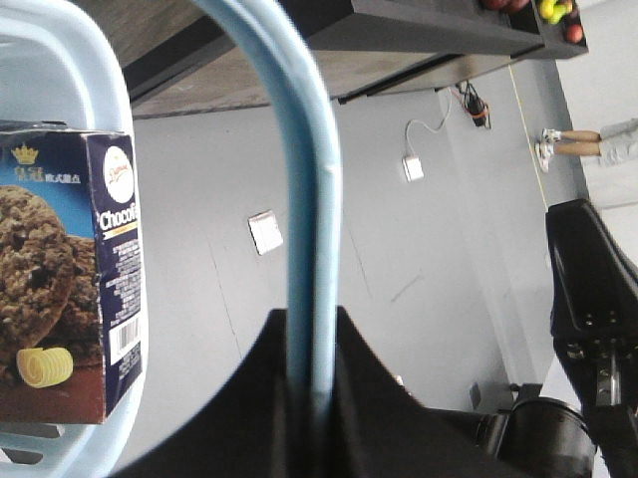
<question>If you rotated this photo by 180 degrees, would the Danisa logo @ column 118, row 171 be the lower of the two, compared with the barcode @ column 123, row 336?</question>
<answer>yes</answer>
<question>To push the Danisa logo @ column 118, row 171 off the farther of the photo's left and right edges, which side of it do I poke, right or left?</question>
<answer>left</answer>
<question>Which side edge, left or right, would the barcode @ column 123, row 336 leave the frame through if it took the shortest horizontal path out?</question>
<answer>left</answer>
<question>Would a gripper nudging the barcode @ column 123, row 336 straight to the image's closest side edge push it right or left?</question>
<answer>left</answer>
